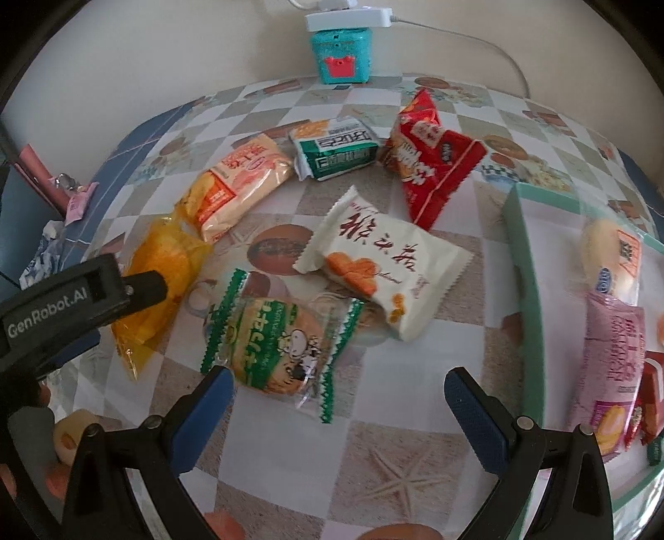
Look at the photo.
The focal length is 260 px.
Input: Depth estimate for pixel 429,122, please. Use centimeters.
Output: I'd estimate 11.6 centimeters.
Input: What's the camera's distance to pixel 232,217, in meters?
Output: It's about 0.165 meters away.
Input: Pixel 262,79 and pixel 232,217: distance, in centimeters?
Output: About 38.0 centimeters, straight-line.
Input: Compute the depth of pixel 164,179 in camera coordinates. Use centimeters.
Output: I'd estimate 23.7 centimeters.
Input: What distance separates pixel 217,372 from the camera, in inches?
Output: It's roughly 3.6 inches from the lens.
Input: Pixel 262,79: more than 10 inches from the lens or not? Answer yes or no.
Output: yes
